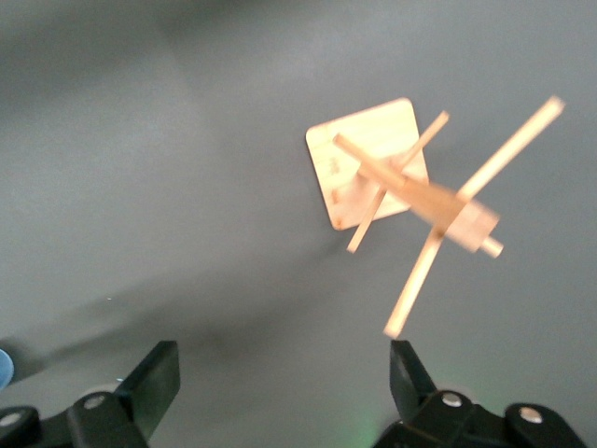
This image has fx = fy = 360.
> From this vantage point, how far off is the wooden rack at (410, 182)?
Roughly 31.8 centimeters from the viewpoint.
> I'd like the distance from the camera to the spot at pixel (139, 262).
58.4 centimeters or so.
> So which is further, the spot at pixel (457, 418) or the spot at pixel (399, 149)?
The spot at pixel (399, 149) is deeper.
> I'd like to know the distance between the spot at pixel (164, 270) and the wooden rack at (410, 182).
They're about 43.3 centimeters apart.
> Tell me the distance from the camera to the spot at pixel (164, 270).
The spot at pixel (164, 270) sits about 58.8 centimeters away.
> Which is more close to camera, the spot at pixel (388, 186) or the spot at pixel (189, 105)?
Looks like the spot at pixel (388, 186).
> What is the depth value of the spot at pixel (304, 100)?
52.8 centimeters, roughly.
